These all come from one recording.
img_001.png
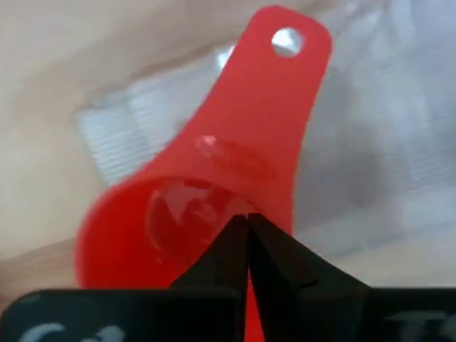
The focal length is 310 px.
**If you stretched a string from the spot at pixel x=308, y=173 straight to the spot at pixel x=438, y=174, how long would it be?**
About 2.4 inches.

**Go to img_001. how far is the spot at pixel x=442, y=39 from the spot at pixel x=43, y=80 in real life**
About 7.7 inches.

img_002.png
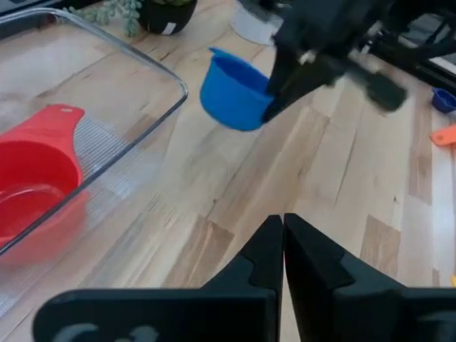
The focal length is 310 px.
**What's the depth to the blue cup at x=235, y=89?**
About 10.8 inches.

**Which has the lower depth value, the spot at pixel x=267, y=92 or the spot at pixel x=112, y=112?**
The spot at pixel x=267, y=92.

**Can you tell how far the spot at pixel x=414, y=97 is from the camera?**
About 22.7 inches.

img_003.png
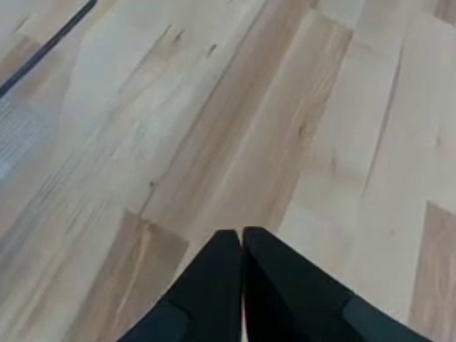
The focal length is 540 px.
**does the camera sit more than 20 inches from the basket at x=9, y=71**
No.

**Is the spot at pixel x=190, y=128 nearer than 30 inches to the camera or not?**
Yes.

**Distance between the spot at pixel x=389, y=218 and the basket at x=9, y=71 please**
About 10.3 inches.

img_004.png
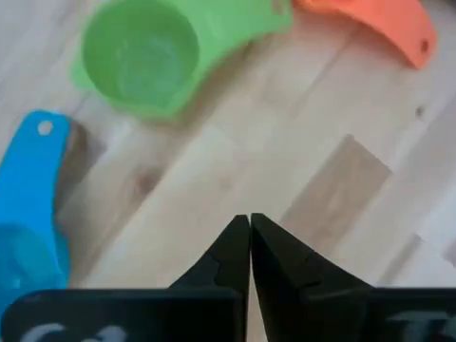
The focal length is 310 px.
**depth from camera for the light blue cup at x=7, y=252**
About 7.8 inches.

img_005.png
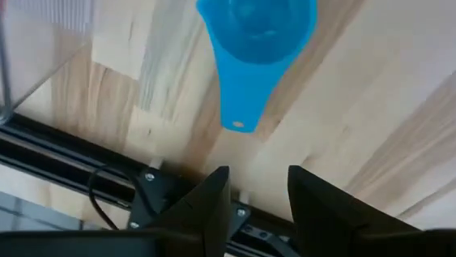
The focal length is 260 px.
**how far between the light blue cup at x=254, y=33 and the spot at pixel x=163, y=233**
About 6.7 inches.

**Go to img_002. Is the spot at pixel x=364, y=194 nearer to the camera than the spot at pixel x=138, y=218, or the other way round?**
The spot at pixel x=138, y=218.

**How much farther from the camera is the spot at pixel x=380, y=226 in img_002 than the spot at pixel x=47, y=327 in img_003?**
4.0 inches.

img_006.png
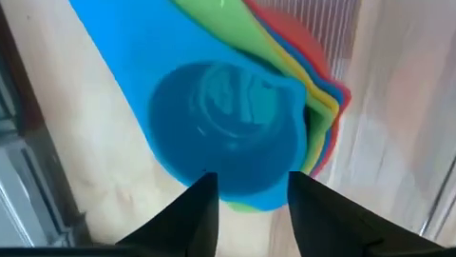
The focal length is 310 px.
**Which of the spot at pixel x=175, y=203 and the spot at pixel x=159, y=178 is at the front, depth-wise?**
The spot at pixel x=175, y=203.

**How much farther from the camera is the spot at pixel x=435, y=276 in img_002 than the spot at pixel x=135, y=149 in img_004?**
4.5 inches.

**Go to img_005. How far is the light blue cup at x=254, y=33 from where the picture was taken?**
About 7.2 inches.

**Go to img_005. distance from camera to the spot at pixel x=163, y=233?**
About 1.4 inches.

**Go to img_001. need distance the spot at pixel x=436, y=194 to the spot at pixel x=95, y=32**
About 7.4 inches.

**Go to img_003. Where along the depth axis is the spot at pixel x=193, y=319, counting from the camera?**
About 2.7 inches.

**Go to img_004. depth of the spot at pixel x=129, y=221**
About 8.6 inches.

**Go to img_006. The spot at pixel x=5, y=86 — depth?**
About 8.5 inches.

